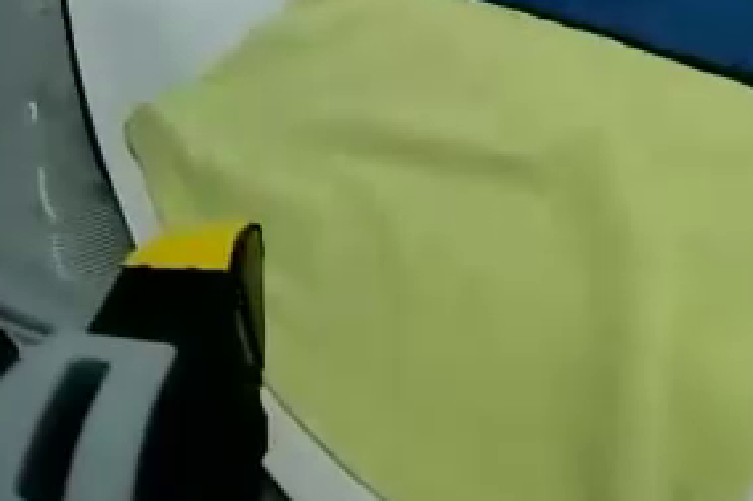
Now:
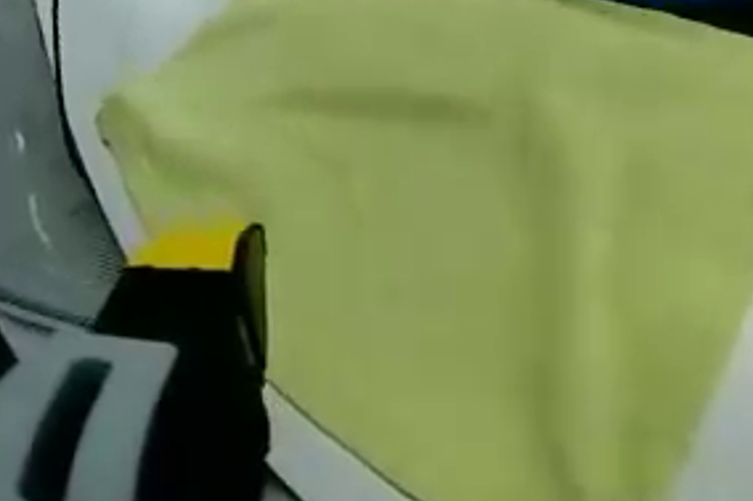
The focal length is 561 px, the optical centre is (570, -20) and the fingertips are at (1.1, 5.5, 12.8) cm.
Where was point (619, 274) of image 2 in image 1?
[674, 347]
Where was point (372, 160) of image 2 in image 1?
[419, 203]
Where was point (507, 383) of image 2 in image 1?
[554, 451]
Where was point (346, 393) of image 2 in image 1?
[385, 446]
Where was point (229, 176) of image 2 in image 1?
[265, 205]
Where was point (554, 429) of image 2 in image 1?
[601, 495]
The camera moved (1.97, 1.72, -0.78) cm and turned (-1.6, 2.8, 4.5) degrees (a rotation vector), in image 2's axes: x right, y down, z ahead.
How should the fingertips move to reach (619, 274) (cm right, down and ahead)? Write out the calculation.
Same point in image 1: (674, 347)
Lens distortion: too large to triangulate
Depth ≈ 17.0 cm
Right of the camera ≈ 1.6 cm
Down from the camera ≈ 9.9 cm
Offset = (right, down, depth) - fingertips = (1.6, 9.9, 17.0) - (1.1, 5.5, 12.8) = (0.5, 4.4, 4.2) cm
Between the fingers? no
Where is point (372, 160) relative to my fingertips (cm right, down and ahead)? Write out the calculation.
Same point in image 1: (419, 203)
Lens distortion: too large to triangulate
Depth ≈ 22.5 cm
Right of the camera ≈ -8.6 cm
Down from the camera ≈ 7.8 cm
Offset = (right, down, depth) - fingertips = (-8.6, 7.8, 22.5) - (1.1, 5.5, 12.8) = (-9.7, 2.3, 9.7) cm
Between the fingers? no
